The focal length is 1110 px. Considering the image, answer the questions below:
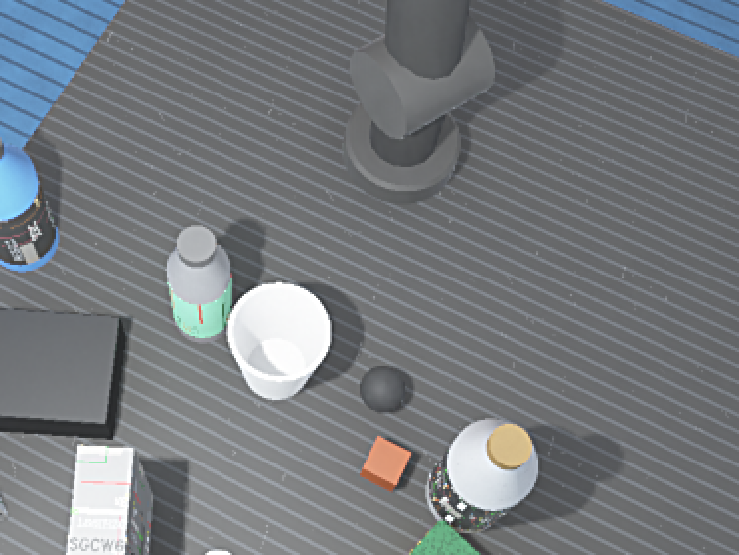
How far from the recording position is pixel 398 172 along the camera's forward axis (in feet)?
3.369

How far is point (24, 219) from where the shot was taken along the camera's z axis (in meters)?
0.904

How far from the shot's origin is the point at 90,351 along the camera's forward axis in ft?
2.994

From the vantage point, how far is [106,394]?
90.1 cm

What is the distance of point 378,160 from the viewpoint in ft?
3.377

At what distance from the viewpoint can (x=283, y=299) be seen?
0.922 meters

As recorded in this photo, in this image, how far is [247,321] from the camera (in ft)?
3.042

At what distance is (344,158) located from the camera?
105.2 cm

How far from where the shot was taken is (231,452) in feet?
3.118
